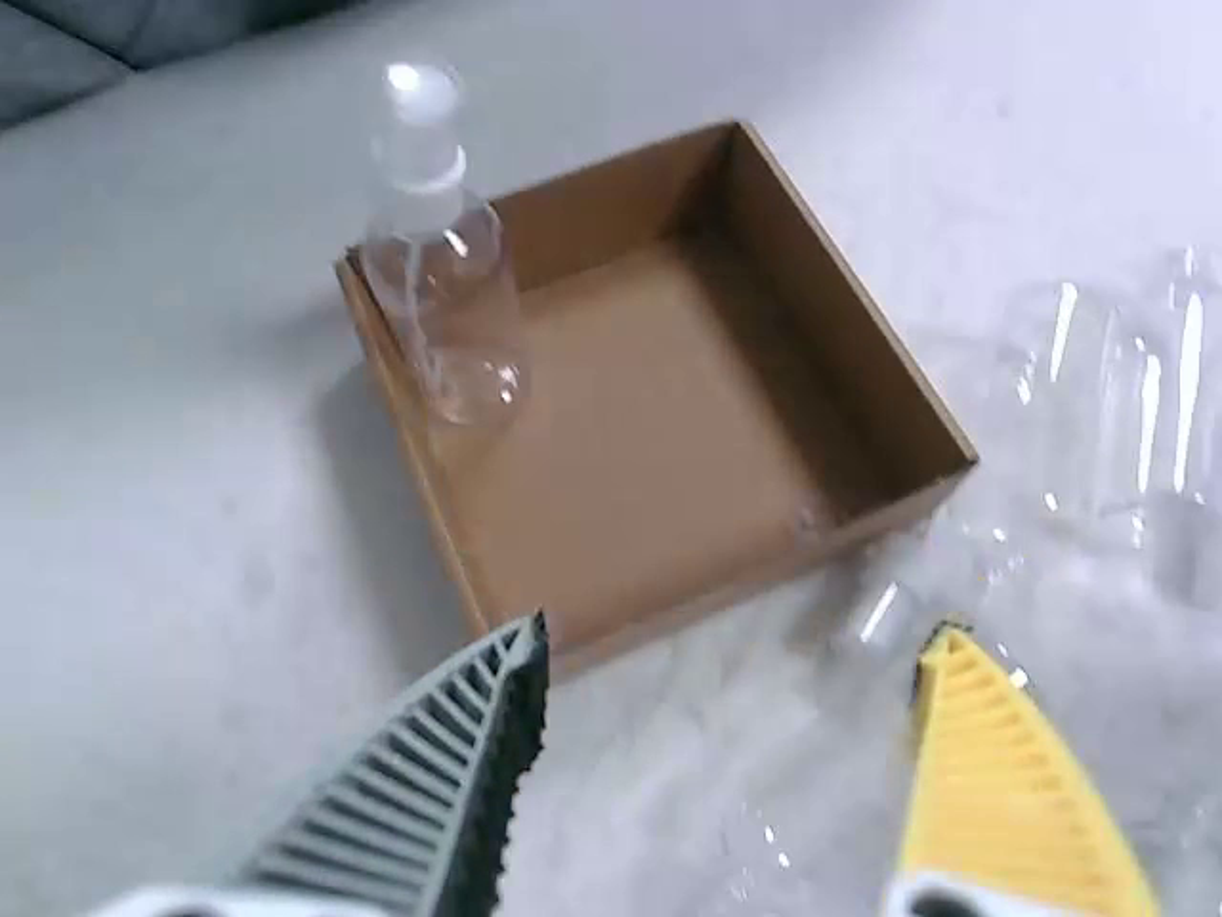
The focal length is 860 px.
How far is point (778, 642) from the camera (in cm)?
27.4
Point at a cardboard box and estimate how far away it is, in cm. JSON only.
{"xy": [728, 425], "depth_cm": 30.8}
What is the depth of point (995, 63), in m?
0.361
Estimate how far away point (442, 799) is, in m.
0.089
